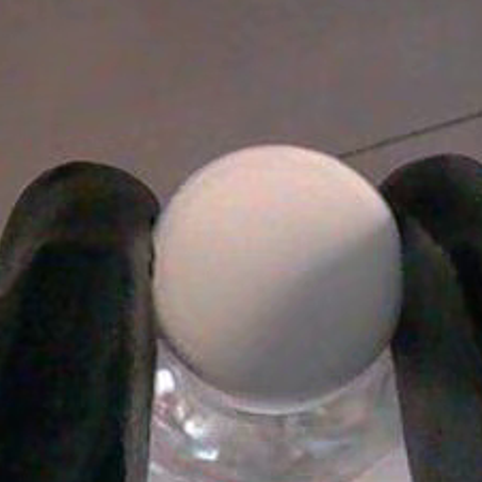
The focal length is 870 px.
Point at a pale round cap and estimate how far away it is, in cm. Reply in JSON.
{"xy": [276, 242], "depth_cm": 8.4}
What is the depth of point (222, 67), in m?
0.68
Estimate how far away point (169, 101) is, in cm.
69.3
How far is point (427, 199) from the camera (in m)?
0.08
